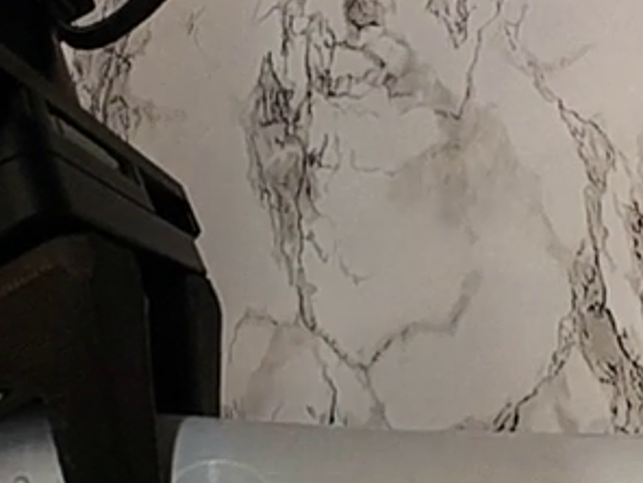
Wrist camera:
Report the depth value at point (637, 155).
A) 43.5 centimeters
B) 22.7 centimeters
B) 22.7 centimeters

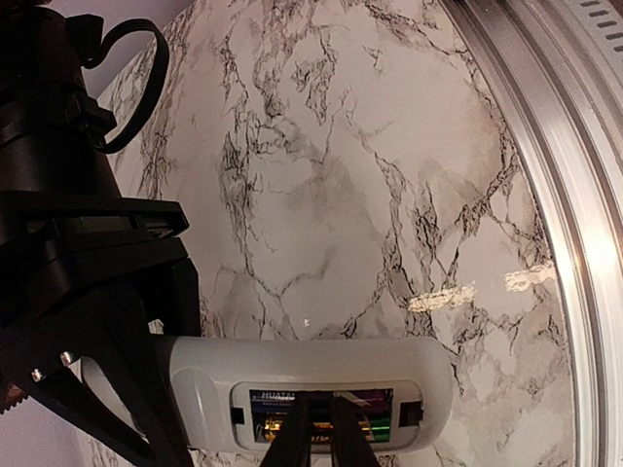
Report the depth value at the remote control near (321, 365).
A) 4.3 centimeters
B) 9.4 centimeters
B) 9.4 centimeters

